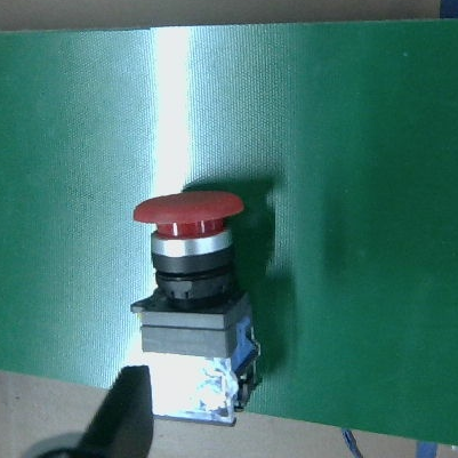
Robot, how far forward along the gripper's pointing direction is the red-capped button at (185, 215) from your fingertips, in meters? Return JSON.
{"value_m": 0.021}
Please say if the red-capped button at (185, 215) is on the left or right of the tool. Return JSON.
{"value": "left"}
